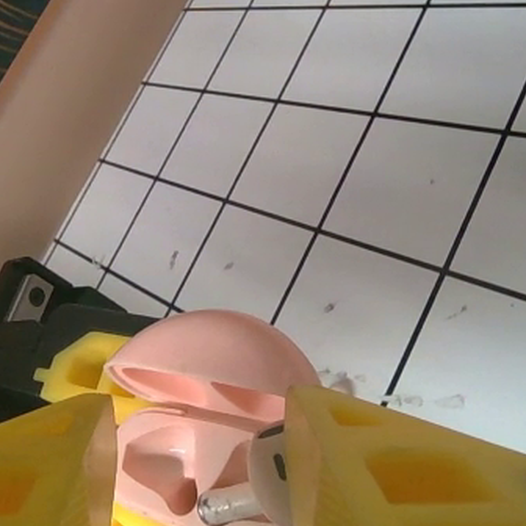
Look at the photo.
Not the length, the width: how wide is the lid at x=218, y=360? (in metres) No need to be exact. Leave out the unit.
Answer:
0.02
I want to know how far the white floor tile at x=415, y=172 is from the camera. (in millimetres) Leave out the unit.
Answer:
426
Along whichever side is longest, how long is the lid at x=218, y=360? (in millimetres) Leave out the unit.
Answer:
39
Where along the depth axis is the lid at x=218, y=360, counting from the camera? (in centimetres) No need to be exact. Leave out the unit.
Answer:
12
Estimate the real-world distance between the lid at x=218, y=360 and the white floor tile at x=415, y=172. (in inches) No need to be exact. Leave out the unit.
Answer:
14
